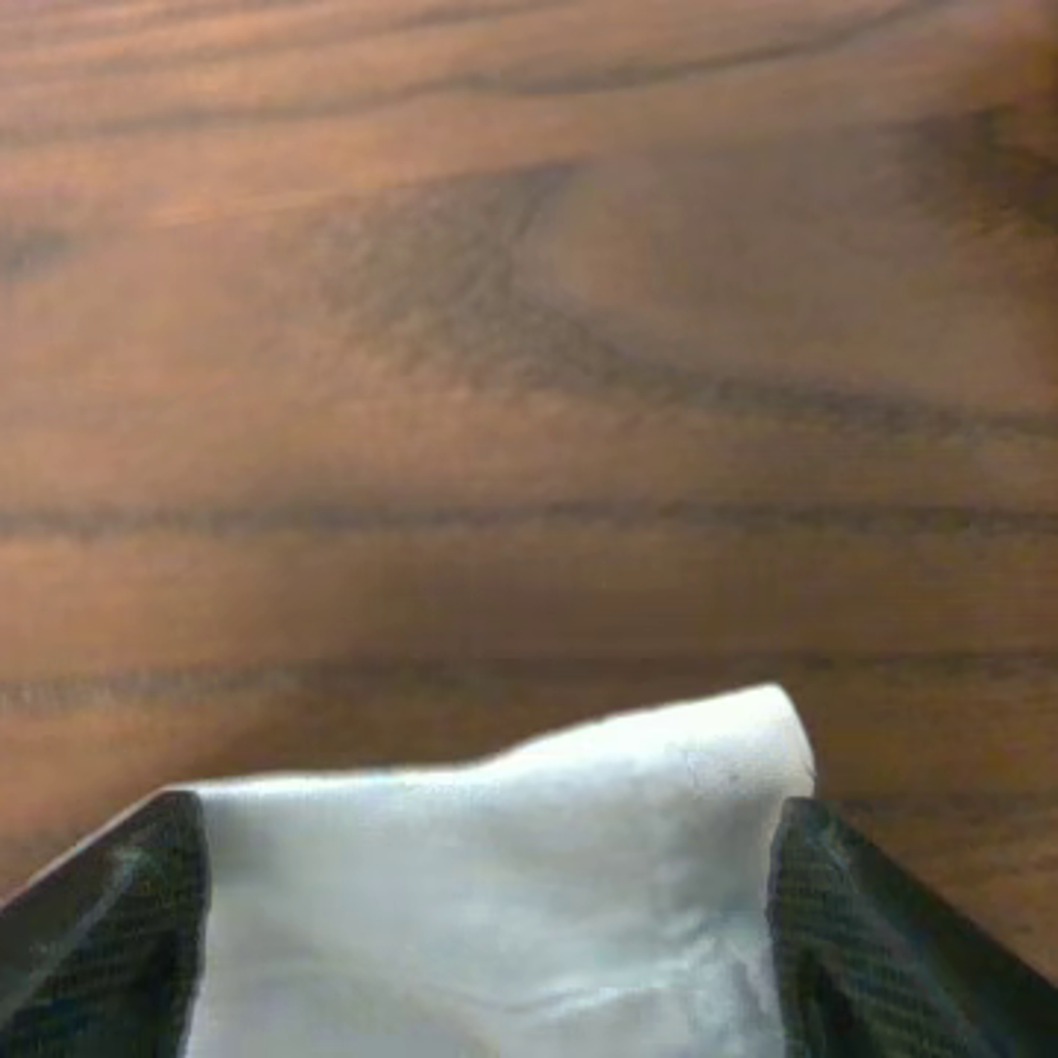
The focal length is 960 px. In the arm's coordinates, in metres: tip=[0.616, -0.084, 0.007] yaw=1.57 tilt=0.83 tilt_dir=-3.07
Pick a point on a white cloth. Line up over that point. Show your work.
White cloth: at (504, 906)
Going straight down, the gripper lands at: (495, 879)
Offset right in the picture ≈ 0.001 m
Offset up in the picture ≈ -0.003 m
Picture right, in the arm's axes = (cos(yaw), sin(yaw)) = (cos(1.57), sin(1.57)) = (0.001, 1.000)
Picture up, in the arm's axes = (-sin(yaw), cos(yaw)) = (-1.000, 0.001)
Move = offset right × picture right + offset up × picture up = 0.001 × (0.001, 1.000) + (-0.003) × (-1.000, 0.001) = (0.003, 0.001) m
Target = tip + move = (0.616, -0.084) + (0.003, 0.001) = (0.619, -0.083) m
Distance to move = √(0.003² + 0.001²) = 0.003 m
Lined up before moving (within 0.02 m)? 0.003 < 0.02, so yes
